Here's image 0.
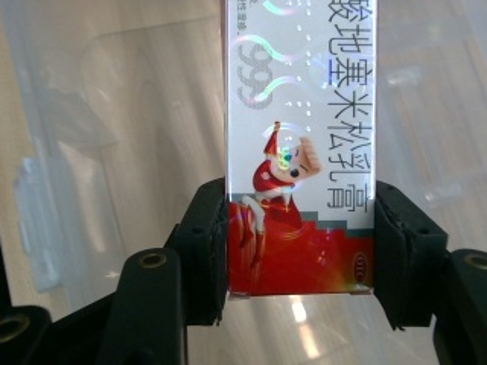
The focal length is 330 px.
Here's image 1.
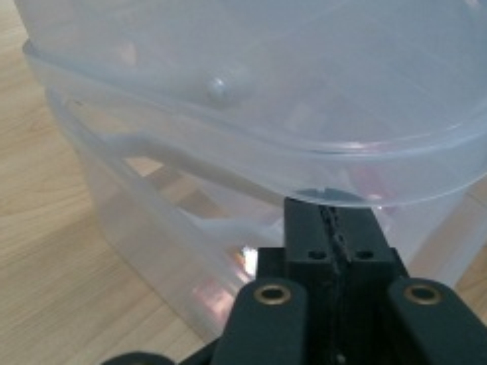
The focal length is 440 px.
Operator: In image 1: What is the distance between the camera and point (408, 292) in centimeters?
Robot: 7.2 cm
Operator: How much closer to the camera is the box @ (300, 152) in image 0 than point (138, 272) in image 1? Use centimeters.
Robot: 16.6 cm
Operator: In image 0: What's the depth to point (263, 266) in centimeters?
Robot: 9.0 cm
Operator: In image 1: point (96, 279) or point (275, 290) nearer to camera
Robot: point (275, 290)
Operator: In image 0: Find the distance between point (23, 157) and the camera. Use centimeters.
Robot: 26.4 cm
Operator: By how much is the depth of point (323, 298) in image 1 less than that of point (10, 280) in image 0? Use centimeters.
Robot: 17.1 cm
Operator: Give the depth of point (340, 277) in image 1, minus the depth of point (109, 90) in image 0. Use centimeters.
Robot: -19.9 cm
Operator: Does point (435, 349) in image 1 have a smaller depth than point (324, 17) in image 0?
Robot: yes
